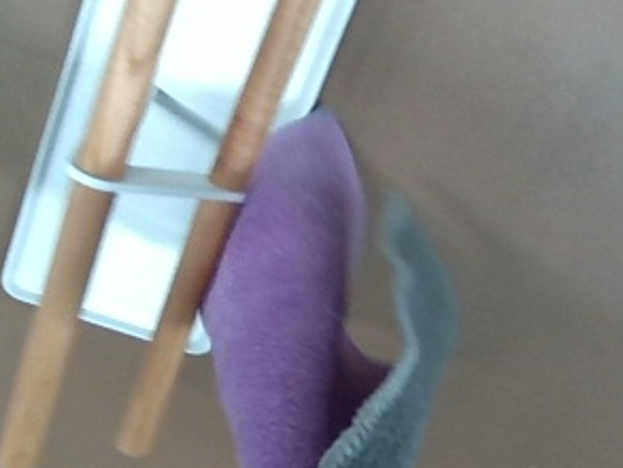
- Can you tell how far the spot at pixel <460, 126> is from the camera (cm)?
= 40.0
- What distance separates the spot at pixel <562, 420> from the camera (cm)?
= 46.5
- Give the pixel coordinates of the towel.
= <292, 364>
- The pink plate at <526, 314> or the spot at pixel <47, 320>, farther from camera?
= Not in view
